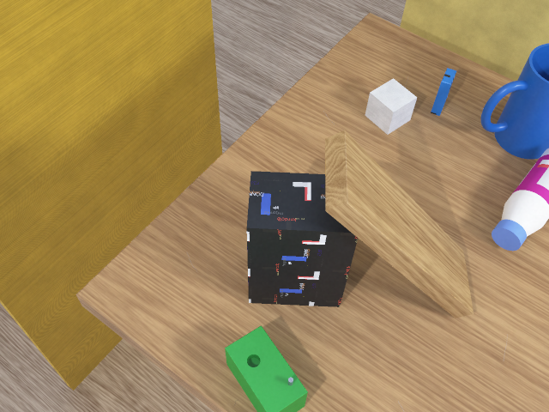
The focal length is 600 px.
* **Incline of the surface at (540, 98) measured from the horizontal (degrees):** 90
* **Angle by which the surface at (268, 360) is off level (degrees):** 0
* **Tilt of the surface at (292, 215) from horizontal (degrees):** 0
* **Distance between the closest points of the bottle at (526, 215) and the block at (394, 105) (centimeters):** 14.4
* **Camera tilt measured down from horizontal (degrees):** 56
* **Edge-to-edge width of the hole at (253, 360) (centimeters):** 1.1
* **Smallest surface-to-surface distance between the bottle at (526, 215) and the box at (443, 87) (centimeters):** 12.1
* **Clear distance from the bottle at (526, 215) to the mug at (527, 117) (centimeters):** 0.8
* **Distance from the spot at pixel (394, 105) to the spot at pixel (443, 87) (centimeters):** 6.2
